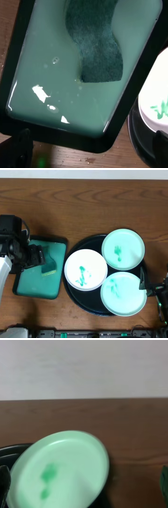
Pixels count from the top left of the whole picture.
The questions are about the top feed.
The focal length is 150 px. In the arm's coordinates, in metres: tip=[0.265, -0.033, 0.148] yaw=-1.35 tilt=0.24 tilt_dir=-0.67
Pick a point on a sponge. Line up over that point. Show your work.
Sponge: at (94, 46)
Spot straight below the gripper: (74, 76)
Offset right in the picture ≈ 0.026 m
Offset up in the picture ≈ 0.047 m
Picture right, in the arm's axes = (cos(yaw), sin(yaw)) = (cos(-1.35), sin(-1.35)) = (0.219, -0.976)
Picture up, in the arm's axes = (-sin(yaw), cos(yaw)) = (0.976, 0.219)
Move = offset right * picture right + offset up * picture up = 0.026 * (0.219, -0.976) + 0.047 * (0.976, 0.219) = (0.052, -0.015) m
New position = tip + move = (0.265, -0.033) + (0.052, -0.015) = (0.317, -0.048) m
Length of the move = sqrt(0.052^2 + (-0.015)^2) = 0.054 m
Lined up already (within 0.02 m)? 0.054 >= 0.02, so no
